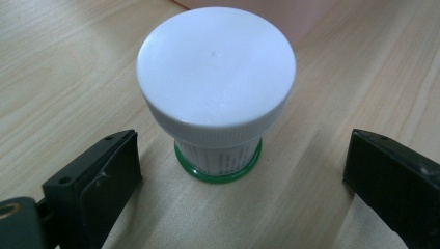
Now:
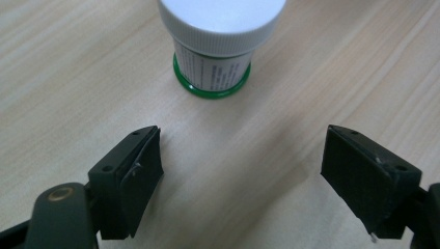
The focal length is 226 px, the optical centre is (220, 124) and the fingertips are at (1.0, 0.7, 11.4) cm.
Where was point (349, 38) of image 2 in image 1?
[363, 91]
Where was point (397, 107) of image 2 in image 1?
out of view
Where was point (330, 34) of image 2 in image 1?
[341, 90]
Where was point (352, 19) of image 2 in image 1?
[360, 70]
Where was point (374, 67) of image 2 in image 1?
[402, 118]
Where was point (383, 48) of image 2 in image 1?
[404, 95]
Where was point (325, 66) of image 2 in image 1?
[345, 125]
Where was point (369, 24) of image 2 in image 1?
[380, 73]
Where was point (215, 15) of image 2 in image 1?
[214, 105]
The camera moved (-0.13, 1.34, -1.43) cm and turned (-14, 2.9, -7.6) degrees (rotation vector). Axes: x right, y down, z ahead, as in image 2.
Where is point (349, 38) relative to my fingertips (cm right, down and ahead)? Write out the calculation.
Same point in image 1: (363, 91)
Lens distortion: small
Without the rotation = (363, 91) rotated by (14, -2.9, 7.6) degrees = (362, 53)
Shift in y = 53 - 38 = 15 px
Pixels from centre = 53 - 124 = -71 px
Depth = (focal length · move down - pixels from centre · move ahead) / shift = (226 · 1.34 - (-71) · (-1.43)) / 15 = (302.84 - 101.53) / 15 = 201.31 / 15 = 13.4 cm
Right of the camera = (x - centre x) · depth / focal length = (349 - 220) · 13.4 / 226 = 7.6 cm
Down from the camera = (y - centre y) · depth / focal length = (38 - 124) · 13.4 / 226 = -5.1 cm
From the fingertips = (right, down, depth) - fingertips = (7.6, -5.1, 13.4) - (1.0, 0.7, 11.4) = (6.6, -5.8, 2.0) cm
Would closing now pinch that exact spot? no
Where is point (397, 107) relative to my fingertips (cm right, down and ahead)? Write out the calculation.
Same point in image 1: out of view, so can't triangulate
Depth ≈ 12.5 cm
Right of the camera ≈ 10.0 cm
Down from the camera ≈ -1.0 cm
From the fingertips = (right, down, depth) - fingertips = (10.0, -1.0, 12.5) - (1.0, 0.7, 11.4) = (9.0, -1.7, 1.1) cm
Would closing now pinch that exact spot? no
